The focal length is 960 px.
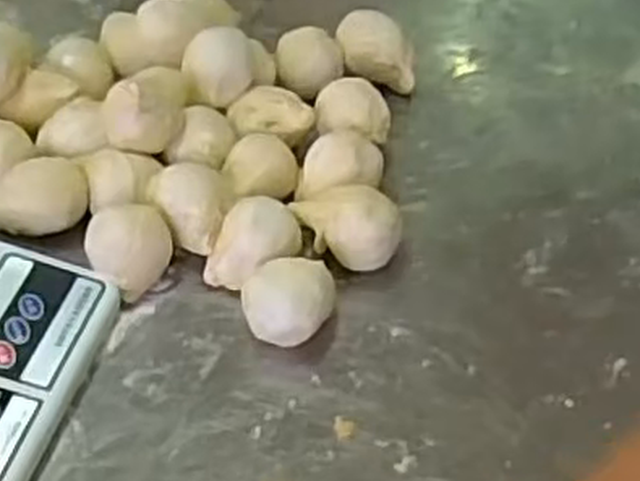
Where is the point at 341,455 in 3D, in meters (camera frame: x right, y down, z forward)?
(0.009, 0.098, 0.431)

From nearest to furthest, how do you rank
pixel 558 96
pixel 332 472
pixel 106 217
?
pixel 332 472
pixel 106 217
pixel 558 96

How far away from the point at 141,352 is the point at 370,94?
0.655 feet

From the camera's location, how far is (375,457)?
16.99 inches

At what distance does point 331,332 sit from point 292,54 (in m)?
0.193

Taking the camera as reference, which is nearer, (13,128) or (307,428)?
(307,428)

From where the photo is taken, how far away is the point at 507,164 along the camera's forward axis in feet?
1.850

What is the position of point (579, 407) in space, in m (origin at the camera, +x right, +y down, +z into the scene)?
(0.121, 0.078, 0.449)

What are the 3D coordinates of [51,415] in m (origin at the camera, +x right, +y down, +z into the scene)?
(-0.123, 0.080, 0.431)

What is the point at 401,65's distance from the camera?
1.939 ft

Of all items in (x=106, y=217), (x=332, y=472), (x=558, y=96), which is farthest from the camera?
(x=558, y=96)

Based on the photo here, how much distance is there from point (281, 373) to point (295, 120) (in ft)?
0.510

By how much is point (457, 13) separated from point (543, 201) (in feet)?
0.584

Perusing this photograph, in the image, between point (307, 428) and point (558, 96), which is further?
point (558, 96)

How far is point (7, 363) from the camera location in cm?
44.4

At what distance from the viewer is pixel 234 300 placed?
499mm

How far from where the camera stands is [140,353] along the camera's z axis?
471 millimetres

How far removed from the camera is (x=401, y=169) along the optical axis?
1.826ft

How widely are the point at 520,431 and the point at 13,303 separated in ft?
0.821

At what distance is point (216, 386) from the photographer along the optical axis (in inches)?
18.13

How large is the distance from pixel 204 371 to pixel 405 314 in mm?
106

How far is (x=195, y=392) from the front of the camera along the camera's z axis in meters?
0.457

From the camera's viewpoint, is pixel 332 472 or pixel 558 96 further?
pixel 558 96
